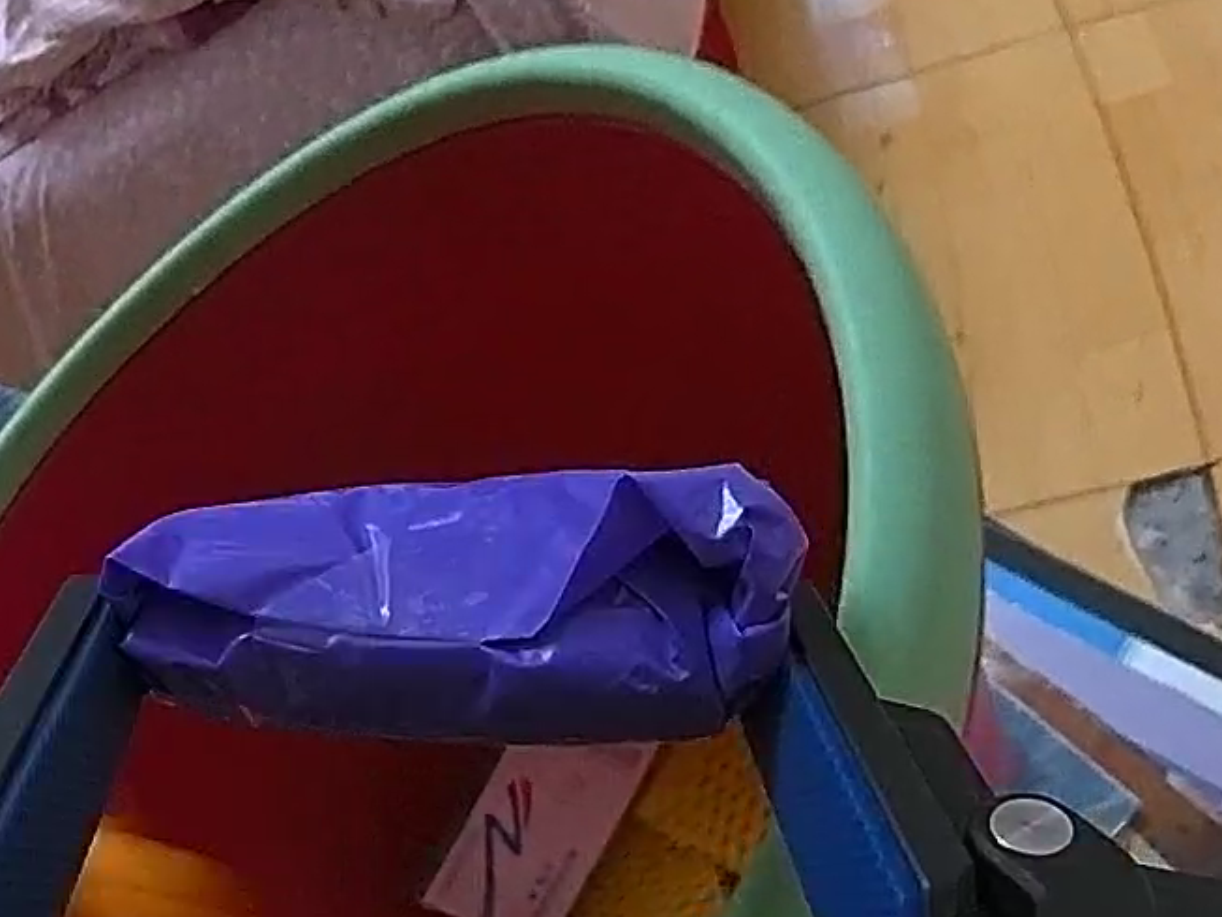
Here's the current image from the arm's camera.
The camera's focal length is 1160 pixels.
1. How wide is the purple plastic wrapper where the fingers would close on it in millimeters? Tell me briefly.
25 mm wide.
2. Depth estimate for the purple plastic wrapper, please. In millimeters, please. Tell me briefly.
Estimated at 105 mm.
